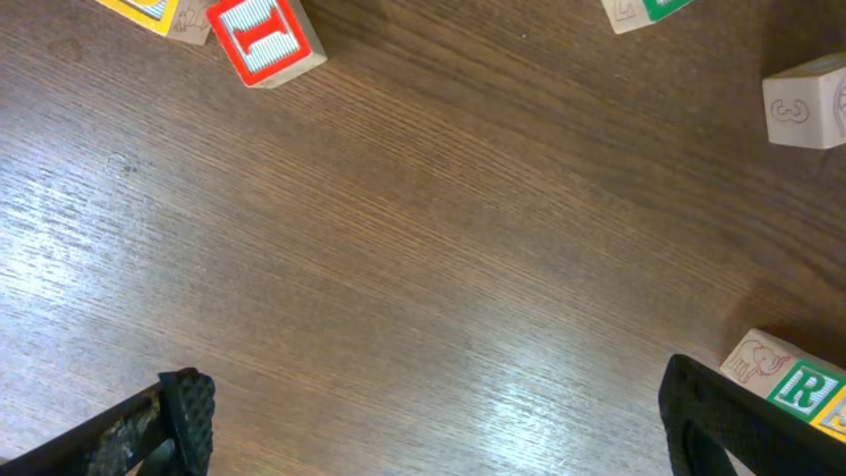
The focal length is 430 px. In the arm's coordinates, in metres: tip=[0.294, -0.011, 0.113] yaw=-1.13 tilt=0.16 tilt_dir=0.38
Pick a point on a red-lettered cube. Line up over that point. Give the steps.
Red-lettered cube: at (262, 28)
Spot straight below the gripper: (419, 235)
Error right in the image ≈ -0.059 m
Error up in the image ≈ 0.089 m
Image right, in the arm's axes = (cos(yaw), sin(yaw)) = (cos(-1.13), sin(-1.13)) = (0.427, -0.904)
Image up, in the arm's axes = (-sin(yaw), cos(yaw)) = (0.904, 0.427)
Move = error right × image right + error up × image up = -0.059 × (0.427, -0.904) + 0.089 × (0.904, 0.427) = (0.055, 0.091) m
Target = tip + move = (0.294, -0.011) + (0.055, 0.091) = (0.349, 0.080) m
Distance to move = √(0.055² + 0.091²) = 0.106 m
Lined up before moving (within 0.02 m)? 0.106 ≥ 0.02, so no
